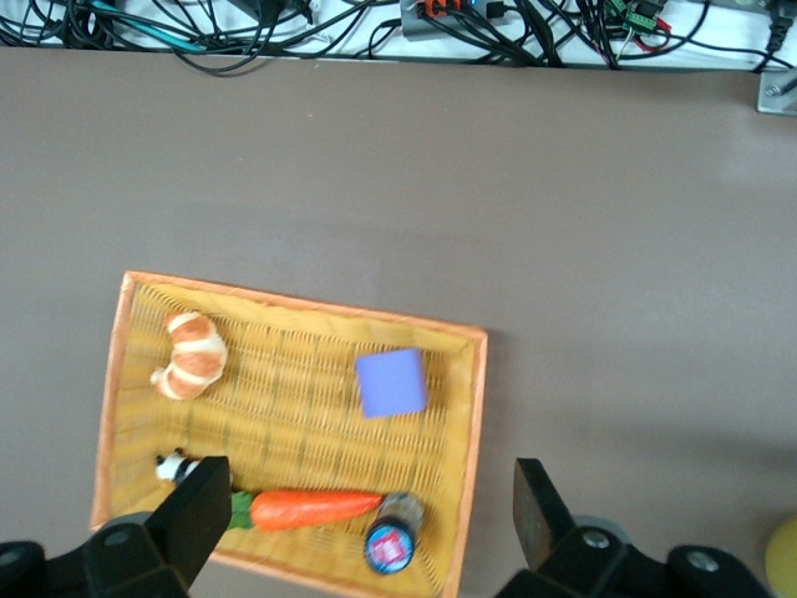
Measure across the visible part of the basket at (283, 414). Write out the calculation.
True size ≈ 39.5 cm
Edge pixels: (103, 409), (474, 471)
Size in pixels = √((474 - 103)² + (471 - 409)²) = 376 px
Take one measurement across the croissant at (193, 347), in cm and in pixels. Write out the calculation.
True size ≈ 9.5 cm
Edge pixels: (181, 399), (201, 314)
Size in pixels = √((201 - 181)² + (399 - 314)²) = 87 px
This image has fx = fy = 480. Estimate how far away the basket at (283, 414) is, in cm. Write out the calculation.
Depth = focal length · true size / size in pixels = 480 · 39.5 / 376 = 50.4 cm
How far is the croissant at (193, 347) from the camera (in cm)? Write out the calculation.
Depth = focal length · true size / size in pixels = 480 · 9.5 / 87 = 52.4 cm
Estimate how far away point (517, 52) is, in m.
0.523
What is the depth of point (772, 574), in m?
0.479
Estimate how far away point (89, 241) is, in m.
0.587
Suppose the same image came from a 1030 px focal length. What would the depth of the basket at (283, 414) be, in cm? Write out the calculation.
Depth = focal length · true size / size in pixels = 1030 · 39.5 / 376 = 108.2 cm
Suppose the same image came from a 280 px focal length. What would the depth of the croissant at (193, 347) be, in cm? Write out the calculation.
Depth = focal length · true size / size in pixels = 280 · 9.5 / 87 = 30.6 cm
